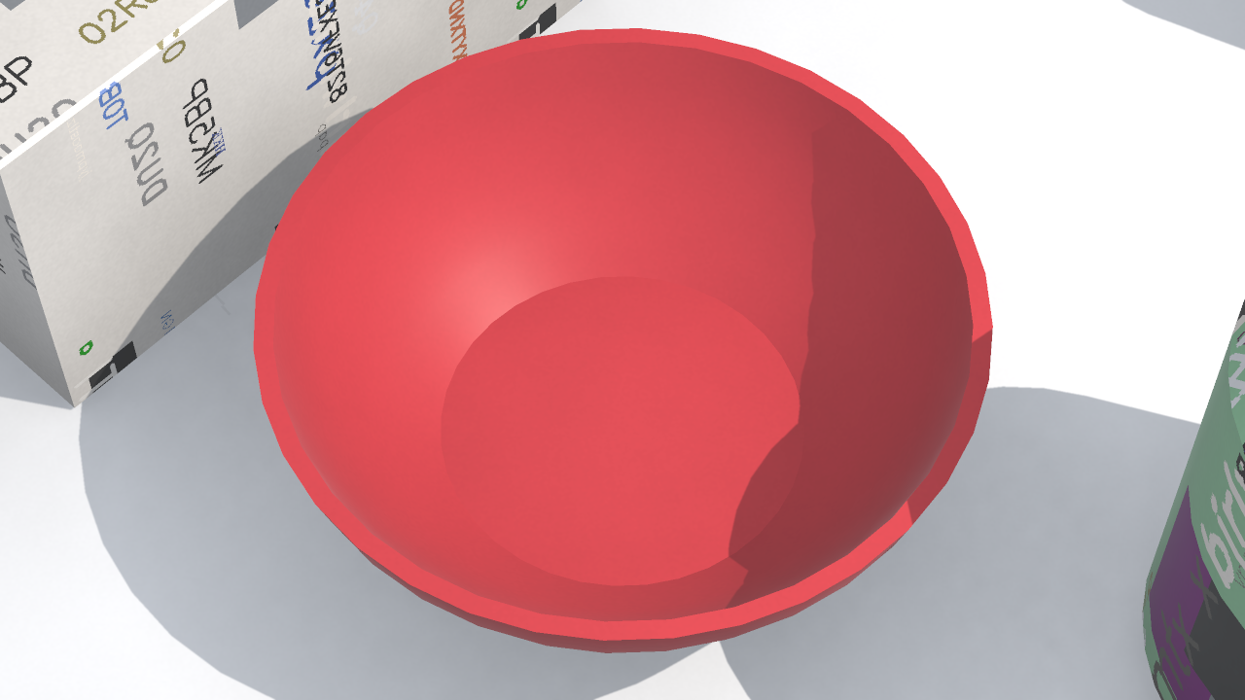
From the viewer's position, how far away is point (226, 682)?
0.410m

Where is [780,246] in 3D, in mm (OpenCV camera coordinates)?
(26, -17, 441)

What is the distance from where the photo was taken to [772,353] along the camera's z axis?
439 mm

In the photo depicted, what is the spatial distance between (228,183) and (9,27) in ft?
0.161

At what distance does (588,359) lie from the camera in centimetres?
43.9

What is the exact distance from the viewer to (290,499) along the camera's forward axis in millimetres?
429

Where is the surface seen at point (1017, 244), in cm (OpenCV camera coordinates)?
(6.8, -1.8, 45.7)

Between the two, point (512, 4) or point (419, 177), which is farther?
point (512, 4)

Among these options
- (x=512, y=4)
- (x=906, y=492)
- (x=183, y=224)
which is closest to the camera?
(x=906, y=492)

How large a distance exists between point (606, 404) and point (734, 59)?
2.37 inches

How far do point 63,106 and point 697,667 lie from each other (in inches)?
5.07

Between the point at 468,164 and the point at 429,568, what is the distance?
75 millimetres

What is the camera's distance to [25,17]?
0.398 metres

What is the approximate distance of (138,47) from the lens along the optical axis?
0.395 metres

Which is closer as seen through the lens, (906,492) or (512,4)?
(906,492)

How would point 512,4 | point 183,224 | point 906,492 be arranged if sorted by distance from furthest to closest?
point 512,4 → point 183,224 → point 906,492

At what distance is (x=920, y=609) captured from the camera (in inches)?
16.45

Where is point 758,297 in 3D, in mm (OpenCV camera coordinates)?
(23, -9, 443)

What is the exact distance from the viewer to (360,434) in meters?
0.418

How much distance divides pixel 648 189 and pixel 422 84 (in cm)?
4.4

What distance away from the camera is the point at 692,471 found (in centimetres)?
42.7

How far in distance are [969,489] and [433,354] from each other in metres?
0.090
